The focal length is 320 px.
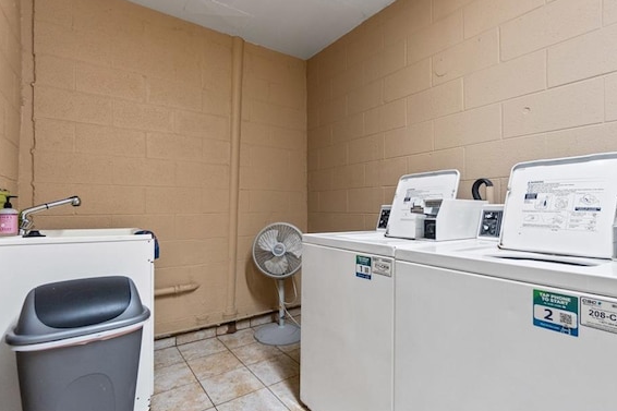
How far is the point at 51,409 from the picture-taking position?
116 cm

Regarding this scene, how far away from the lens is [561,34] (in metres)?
1.43

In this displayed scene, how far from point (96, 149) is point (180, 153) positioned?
1.79 ft

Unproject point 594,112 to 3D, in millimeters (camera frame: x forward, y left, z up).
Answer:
(1327, -1232, 398)

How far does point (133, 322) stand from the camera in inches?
50.4

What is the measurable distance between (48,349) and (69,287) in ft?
0.83

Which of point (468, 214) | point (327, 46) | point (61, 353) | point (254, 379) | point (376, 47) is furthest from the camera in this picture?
point (327, 46)

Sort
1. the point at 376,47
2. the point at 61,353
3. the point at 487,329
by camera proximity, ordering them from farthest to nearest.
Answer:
1. the point at 376,47
2. the point at 61,353
3. the point at 487,329

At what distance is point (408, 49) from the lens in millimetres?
2158

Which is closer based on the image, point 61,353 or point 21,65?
point 61,353

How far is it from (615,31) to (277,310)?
2916 millimetres

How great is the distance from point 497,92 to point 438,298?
124 centimetres

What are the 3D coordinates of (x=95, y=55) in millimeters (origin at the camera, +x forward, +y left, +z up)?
(2330, 1466, 1037)

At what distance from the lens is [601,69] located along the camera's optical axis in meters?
1.31

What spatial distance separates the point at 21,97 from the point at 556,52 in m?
2.99

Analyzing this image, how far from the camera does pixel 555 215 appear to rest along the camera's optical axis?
1206mm

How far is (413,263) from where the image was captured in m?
1.13

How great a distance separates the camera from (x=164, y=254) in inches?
99.7

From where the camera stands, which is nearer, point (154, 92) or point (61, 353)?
point (61, 353)

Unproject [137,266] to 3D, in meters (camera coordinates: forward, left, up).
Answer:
(1.74, 0.90, -0.33)

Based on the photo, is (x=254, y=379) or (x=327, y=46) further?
(x=327, y=46)

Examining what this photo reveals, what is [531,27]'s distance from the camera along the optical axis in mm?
1536

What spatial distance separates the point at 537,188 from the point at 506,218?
0.18m
